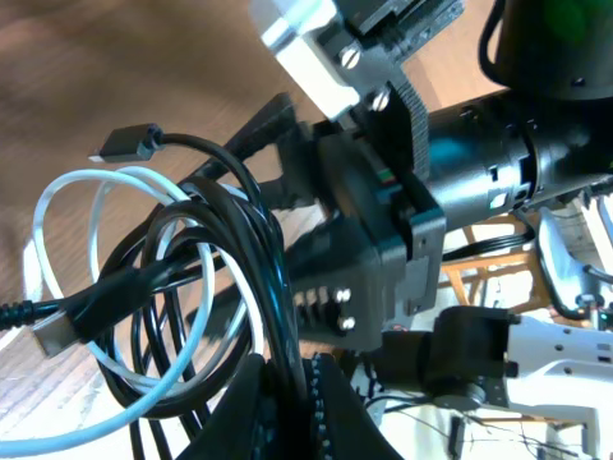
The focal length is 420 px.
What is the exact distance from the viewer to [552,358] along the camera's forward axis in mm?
338

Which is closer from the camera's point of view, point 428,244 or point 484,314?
point 428,244

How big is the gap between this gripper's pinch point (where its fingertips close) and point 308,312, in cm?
6.8

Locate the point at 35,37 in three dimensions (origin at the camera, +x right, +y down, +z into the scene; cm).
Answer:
(-18.3, -13.0, 27.1)

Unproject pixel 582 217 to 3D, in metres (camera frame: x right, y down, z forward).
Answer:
(1.352, -0.059, 2.063)

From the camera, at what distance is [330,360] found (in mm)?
87

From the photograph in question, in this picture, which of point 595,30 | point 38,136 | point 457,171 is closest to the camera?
point 595,30

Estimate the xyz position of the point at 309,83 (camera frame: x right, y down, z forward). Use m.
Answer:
(0.001, -0.047, 0.132)

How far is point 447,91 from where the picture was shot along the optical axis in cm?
80.9

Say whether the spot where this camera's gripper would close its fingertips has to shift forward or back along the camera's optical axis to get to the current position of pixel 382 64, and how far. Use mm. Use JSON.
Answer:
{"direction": "forward", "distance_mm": 39}

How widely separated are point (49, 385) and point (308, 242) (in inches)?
8.09

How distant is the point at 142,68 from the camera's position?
0.330 meters

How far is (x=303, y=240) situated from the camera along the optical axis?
0.149 meters

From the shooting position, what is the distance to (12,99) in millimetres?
254

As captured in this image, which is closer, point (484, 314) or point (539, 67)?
point (539, 67)

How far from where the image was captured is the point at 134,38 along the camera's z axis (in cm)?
32.9

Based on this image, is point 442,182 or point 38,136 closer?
point 442,182

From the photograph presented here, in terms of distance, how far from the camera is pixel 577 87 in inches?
6.21

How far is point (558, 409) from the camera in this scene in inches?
13.96

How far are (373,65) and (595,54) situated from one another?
0.082m

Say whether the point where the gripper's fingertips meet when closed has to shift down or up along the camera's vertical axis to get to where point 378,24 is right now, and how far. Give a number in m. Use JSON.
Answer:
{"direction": "up", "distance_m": 0.098}

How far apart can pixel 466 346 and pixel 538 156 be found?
9.44 inches

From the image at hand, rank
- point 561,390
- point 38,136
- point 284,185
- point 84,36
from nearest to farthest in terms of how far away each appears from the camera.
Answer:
point 284,185 → point 38,136 → point 84,36 → point 561,390

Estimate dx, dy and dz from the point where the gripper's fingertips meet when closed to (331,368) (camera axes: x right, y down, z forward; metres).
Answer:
(0.009, -0.006, -0.012)

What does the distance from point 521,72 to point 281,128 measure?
10.5 cm

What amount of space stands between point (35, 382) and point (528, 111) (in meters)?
0.299

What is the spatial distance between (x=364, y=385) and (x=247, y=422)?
399mm
